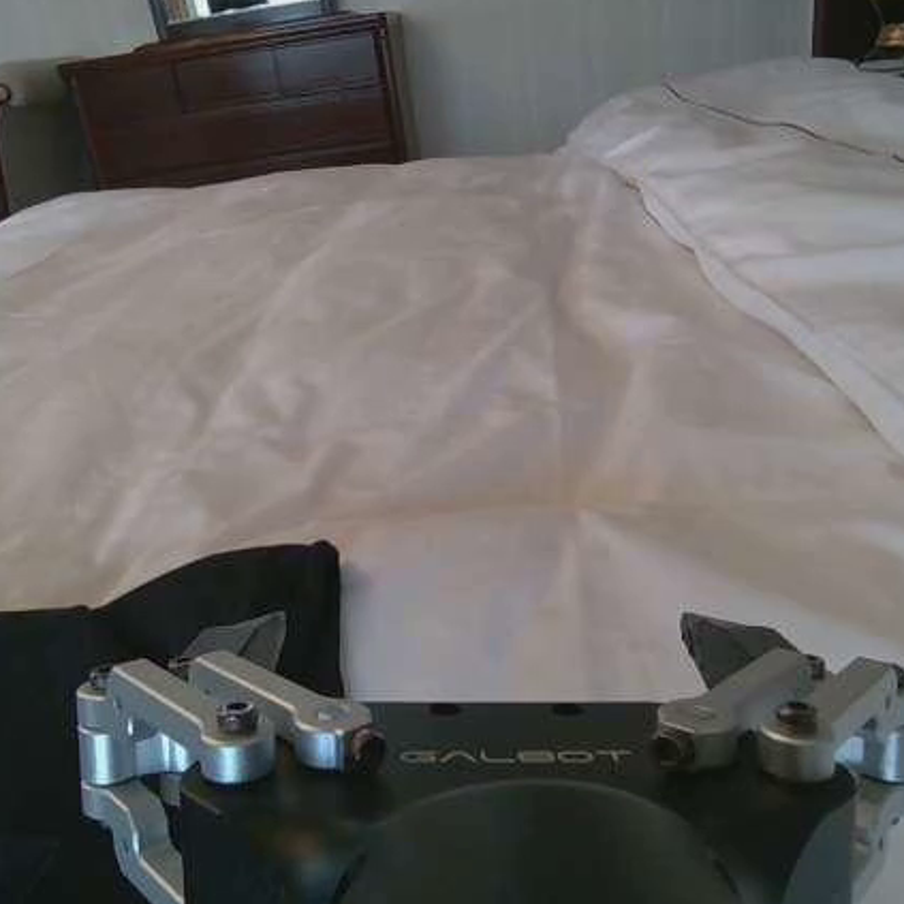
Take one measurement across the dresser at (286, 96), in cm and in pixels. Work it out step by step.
Actual span ~ 113.9 cm
Endpoints: (81, 120), (400, 84)
Apparent span = sqrt((400 - 81)**2 + (120 - 84)**2) = 321 px
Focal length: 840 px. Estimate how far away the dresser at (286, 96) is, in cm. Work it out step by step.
Distance from the camera = focal length * actual span / apparent span = 840 * 113.9 / 321 = 298.1 cm
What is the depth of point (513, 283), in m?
0.745
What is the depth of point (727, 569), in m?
0.346
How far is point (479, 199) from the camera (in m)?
1.041
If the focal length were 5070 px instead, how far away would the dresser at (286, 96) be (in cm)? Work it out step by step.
Distance from the camera = focal length * actual span / apparent span = 5070 * 113.9 / 321 = 1799.0 cm
